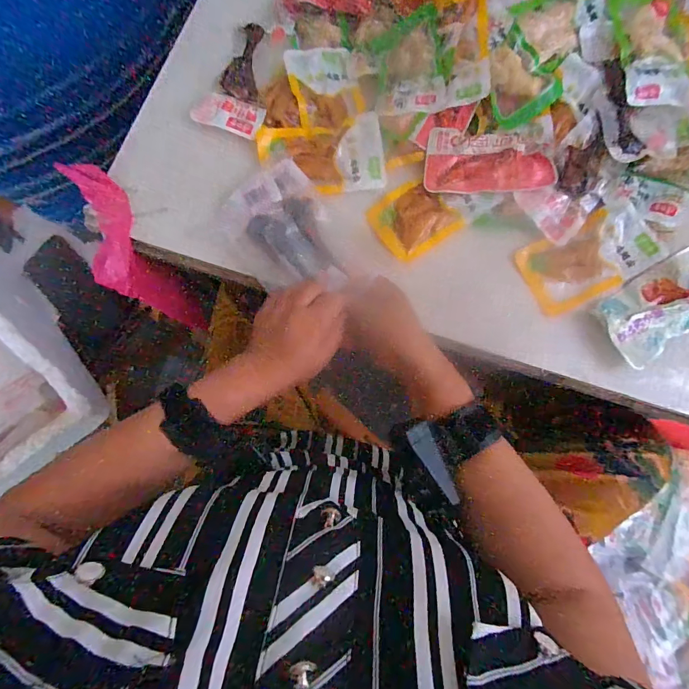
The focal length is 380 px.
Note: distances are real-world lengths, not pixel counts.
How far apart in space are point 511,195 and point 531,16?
0.672 feet

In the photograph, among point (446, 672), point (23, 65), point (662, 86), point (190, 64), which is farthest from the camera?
point (23, 65)

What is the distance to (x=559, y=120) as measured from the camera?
0.428 metres

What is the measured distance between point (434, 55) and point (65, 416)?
2.004ft

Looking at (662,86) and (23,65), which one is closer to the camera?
(662,86)

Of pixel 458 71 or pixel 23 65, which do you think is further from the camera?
pixel 23 65

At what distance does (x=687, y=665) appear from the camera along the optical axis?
62.1 centimetres

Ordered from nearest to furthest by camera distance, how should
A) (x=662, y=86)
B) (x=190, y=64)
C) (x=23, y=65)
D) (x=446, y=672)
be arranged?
(x=446, y=672), (x=662, y=86), (x=190, y=64), (x=23, y=65)

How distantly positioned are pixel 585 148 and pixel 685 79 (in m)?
0.116

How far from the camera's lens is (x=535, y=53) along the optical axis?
0.422m

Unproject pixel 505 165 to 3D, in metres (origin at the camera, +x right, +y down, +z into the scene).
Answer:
(0.175, -0.195, 0.416)

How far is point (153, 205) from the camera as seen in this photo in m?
0.430

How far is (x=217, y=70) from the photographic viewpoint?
1.498 feet

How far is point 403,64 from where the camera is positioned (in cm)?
42.6

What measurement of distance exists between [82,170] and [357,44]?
0.347m

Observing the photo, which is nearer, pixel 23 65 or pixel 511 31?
pixel 511 31

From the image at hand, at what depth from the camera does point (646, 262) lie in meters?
0.415

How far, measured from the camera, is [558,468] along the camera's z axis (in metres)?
0.427

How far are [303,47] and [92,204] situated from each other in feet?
1.010

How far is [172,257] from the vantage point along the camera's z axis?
1.384 feet

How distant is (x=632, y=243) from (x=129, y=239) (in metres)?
0.553

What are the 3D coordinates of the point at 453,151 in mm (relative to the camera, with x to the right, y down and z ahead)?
(123, -217, 428)

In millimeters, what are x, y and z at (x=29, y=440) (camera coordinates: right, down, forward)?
(-385, 117, 467)
